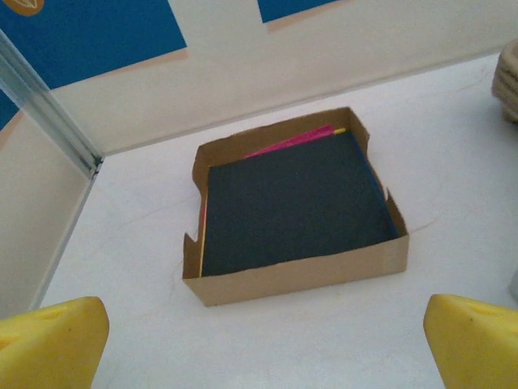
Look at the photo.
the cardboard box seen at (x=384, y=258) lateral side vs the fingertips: Right.
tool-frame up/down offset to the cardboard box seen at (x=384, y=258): 10.1 cm down.
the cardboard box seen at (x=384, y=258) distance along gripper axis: 16.0 cm.
